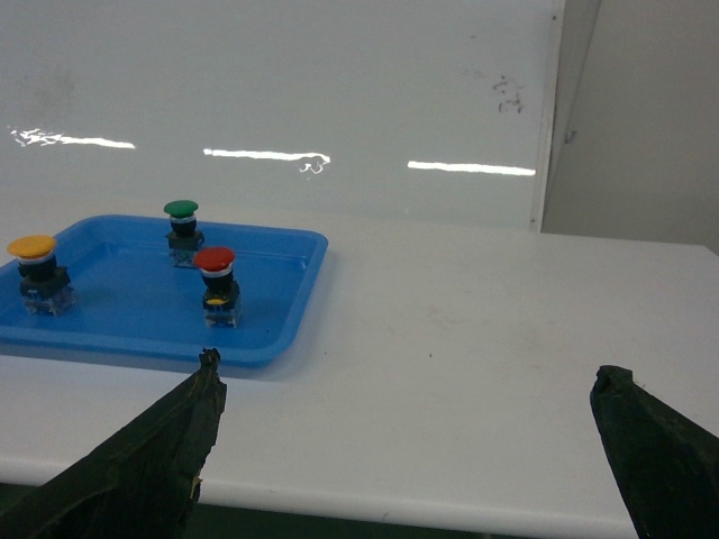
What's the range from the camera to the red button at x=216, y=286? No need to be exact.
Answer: 43 cm
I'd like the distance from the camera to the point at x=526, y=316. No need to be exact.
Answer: 52 cm
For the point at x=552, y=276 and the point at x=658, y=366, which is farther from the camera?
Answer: the point at x=552, y=276
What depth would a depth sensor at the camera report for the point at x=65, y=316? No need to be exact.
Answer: 46 cm
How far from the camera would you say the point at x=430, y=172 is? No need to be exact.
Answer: 74 cm
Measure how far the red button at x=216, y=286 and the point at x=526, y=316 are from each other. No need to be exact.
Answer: 34 cm
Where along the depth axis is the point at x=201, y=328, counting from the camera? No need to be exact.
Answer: 45 cm
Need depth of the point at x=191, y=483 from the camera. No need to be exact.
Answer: 9 cm
